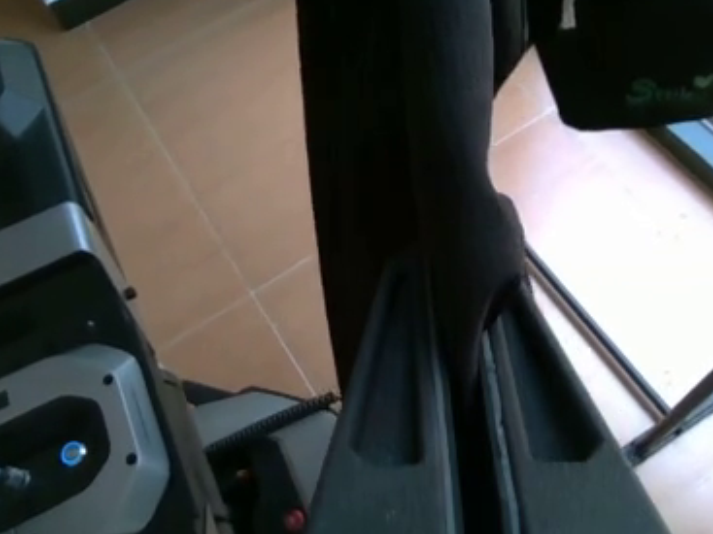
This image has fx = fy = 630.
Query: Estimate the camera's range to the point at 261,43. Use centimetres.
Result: 163 centimetres
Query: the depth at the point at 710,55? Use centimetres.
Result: 58 centimetres
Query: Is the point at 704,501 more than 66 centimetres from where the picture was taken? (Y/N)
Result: Y
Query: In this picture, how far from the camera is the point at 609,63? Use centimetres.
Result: 61 centimetres
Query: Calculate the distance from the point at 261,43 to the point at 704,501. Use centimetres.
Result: 141 centimetres
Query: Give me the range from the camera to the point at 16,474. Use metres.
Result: 0.41 metres
